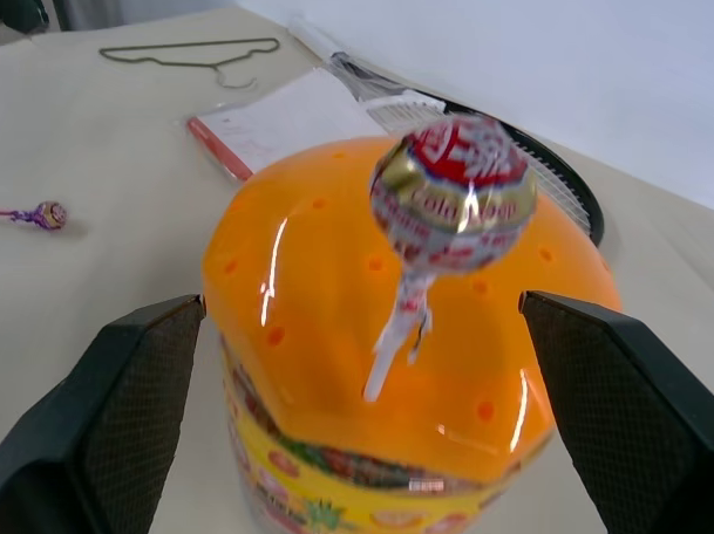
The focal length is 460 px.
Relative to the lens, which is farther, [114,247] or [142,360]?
[114,247]

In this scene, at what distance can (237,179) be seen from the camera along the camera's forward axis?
1.567 ft

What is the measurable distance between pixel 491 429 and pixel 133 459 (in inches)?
3.30

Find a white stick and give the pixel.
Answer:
[396,342]

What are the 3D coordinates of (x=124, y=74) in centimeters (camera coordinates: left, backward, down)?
(31.3, -61.1, -26.0)

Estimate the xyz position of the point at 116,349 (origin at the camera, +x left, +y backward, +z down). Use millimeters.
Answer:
(37, -69, 13)

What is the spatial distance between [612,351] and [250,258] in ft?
0.31

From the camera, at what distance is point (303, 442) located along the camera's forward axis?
5.20 inches

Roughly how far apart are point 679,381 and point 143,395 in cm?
7.9

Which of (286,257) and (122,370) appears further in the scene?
(286,257)

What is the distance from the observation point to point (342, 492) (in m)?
0.15

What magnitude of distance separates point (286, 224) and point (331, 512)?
0.350 feet

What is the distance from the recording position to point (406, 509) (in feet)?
0.51

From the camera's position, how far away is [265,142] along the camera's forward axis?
20.39 inches

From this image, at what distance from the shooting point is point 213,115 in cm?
55.3

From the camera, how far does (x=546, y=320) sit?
94 mm

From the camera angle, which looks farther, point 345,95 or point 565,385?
point 345,95

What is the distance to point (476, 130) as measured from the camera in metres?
0.08

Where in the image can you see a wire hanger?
[199,54]
